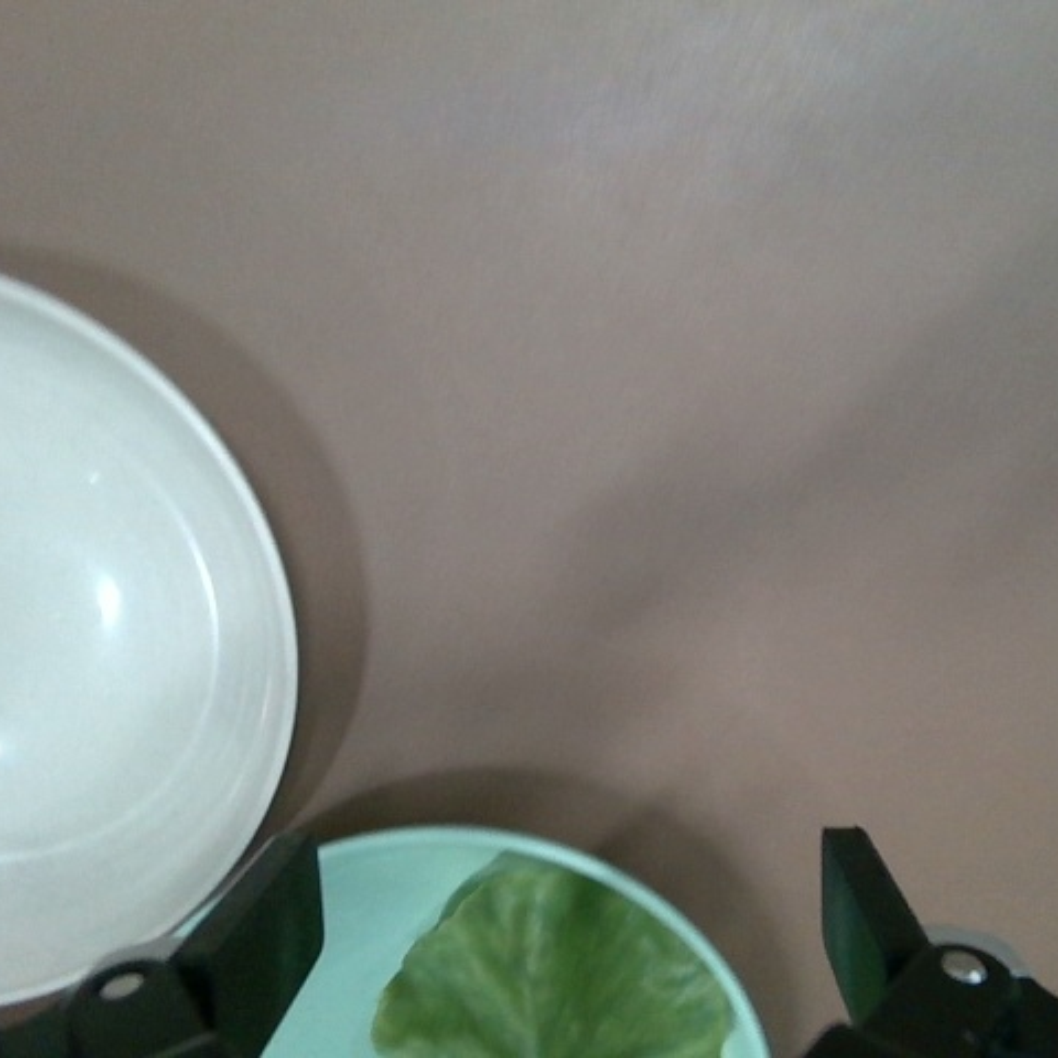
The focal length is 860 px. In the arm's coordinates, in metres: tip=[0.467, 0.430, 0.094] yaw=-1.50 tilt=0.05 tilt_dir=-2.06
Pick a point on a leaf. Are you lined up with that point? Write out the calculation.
Leaf: pixel (543, 964)
Spot straight below the gripper: (576, 695)
Offset right in the image ≈ -0.011 m
Offset up in the image ≈ -0.068 m
Image right, in the arm's axes = (cos(yaw), sin(yaw)) = (cos(-1.50), sin(-1.50)) = (0.071, -0.997)
Image up, in the arm's axes = (-sin(yaw), cos(yaw)) = (0.997, 0.071)
Move = offset right × image right + offset up × image up = -0.011 × (0.071, -0.997) + (-0.068) × (0.997, 0.071) = (-0.069, 0.006) m
Target = tip + move = (0.467, 0.430) + (-0.069, 0.006) = (0.398, 0.436) m
Distance to move = √((-0.069)² + 0.006²) = 0.069 m
Lined up (within 0.02 m)? 0.069 ≥ 0.02, so no
